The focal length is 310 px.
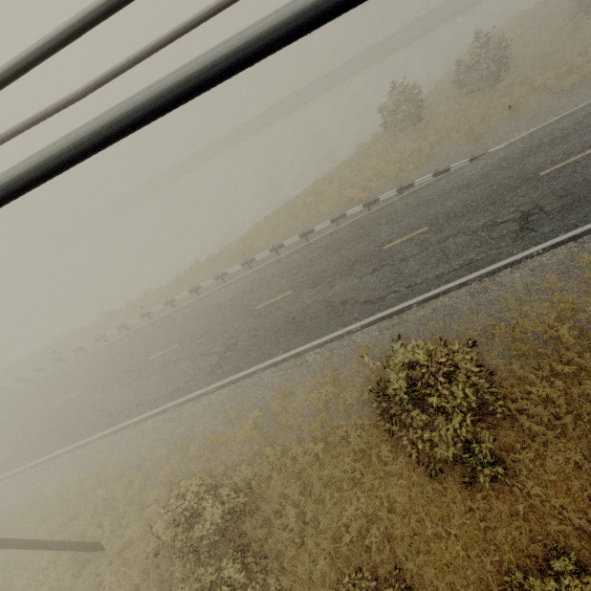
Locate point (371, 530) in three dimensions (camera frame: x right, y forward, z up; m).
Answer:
(2.11, 8.53, -6.49)

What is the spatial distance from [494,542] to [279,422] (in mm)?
7133

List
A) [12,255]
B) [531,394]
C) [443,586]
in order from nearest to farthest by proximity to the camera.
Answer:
[443,586] → [531,394] → [12,255]

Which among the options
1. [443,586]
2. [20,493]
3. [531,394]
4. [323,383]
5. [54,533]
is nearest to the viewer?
[443,586]

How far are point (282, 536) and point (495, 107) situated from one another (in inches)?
973

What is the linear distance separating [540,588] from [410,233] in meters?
12.5

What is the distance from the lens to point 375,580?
791 cm

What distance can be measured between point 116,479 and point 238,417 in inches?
257

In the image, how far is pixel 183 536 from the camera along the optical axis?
9013mm

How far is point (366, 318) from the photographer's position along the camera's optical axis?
13055mm

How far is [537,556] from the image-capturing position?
23.4 feet

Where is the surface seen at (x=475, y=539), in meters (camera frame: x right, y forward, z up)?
(4.55, 7.75, -6.16)

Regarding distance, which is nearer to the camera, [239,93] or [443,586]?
[443,586]

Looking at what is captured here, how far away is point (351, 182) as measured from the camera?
828 inches

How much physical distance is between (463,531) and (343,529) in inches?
128

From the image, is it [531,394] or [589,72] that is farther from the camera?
[589,72]

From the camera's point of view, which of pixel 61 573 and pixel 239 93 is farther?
pixel 239 93

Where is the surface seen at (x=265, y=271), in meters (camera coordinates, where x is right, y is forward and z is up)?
(-1.83, 18.61, 1.49)

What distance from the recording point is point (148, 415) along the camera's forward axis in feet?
50.6

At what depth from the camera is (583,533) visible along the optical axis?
23.1ft
